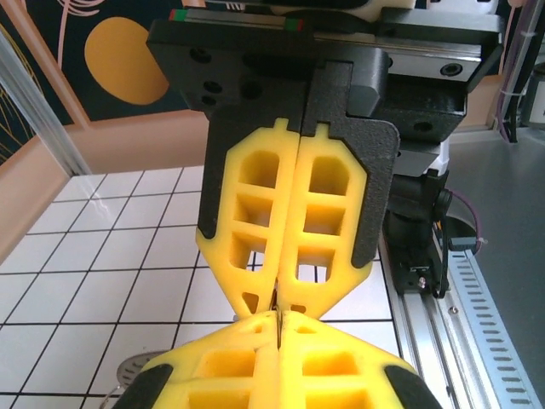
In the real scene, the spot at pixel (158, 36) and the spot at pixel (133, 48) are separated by 69.3 cm, point to point.
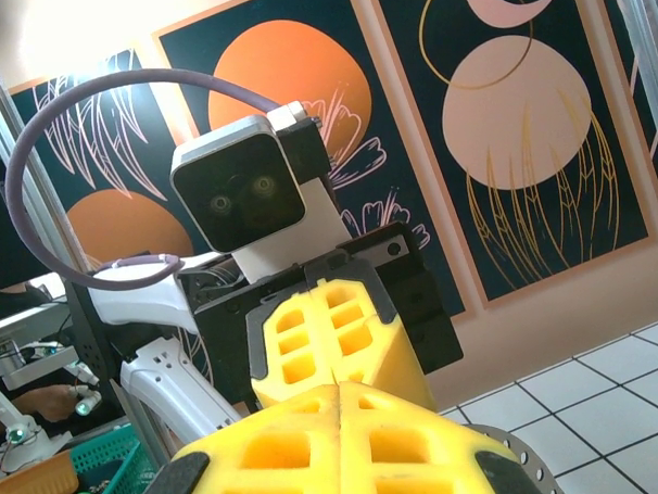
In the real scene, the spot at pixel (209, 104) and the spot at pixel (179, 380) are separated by 44.0 cm, point to point.
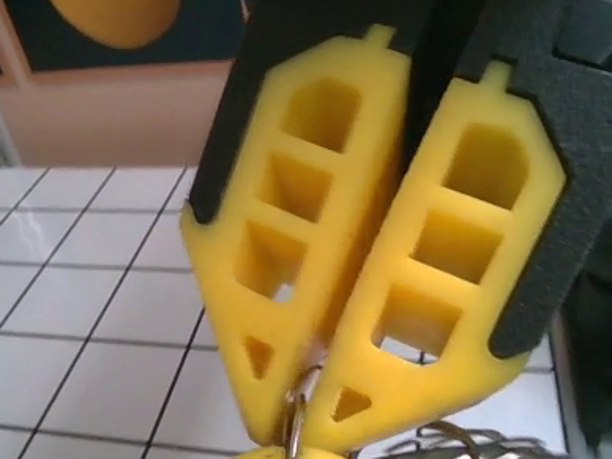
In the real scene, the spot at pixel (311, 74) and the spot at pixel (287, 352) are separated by 4.2 cm, point to point.
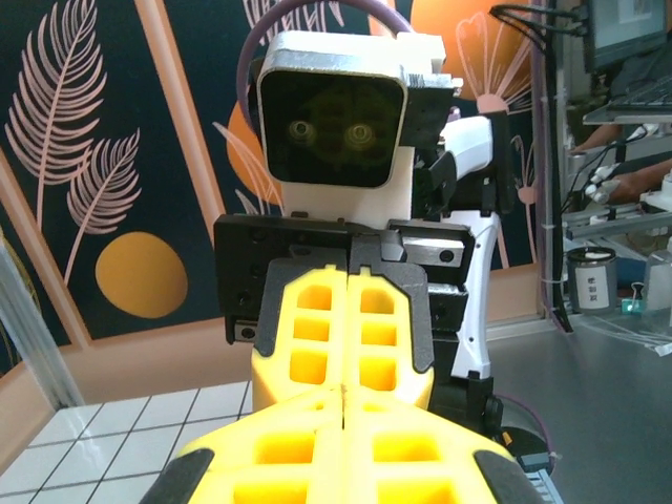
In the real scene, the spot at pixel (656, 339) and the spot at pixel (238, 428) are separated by 82.0 cm, point to point.
